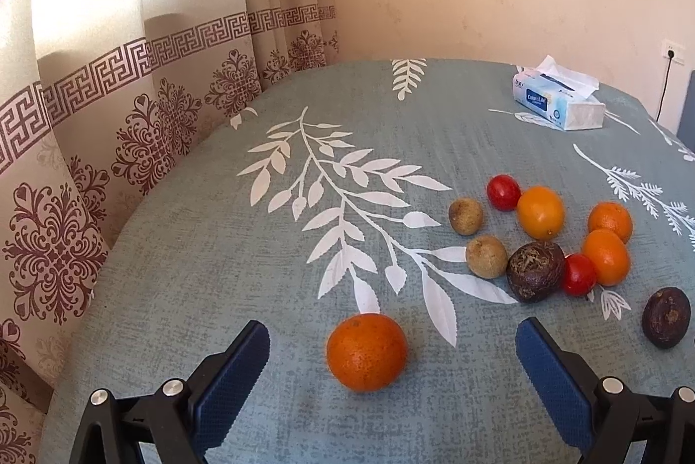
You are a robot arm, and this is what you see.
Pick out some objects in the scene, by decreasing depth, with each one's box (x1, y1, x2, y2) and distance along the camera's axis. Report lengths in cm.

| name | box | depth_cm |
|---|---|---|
| tissue box | [513, 72, 605, 130] | 35.2 |
| red cherry tomato | [486, 174, 522, 211] | 22.9 |
| small brown longan | [449, 197, 483, 236] | 21.0 |
| small brown longan | [465, 235, 508, 279] | 18.1 |
| red cherry tomato | [562, 254, 597, 297] | 16.5 |

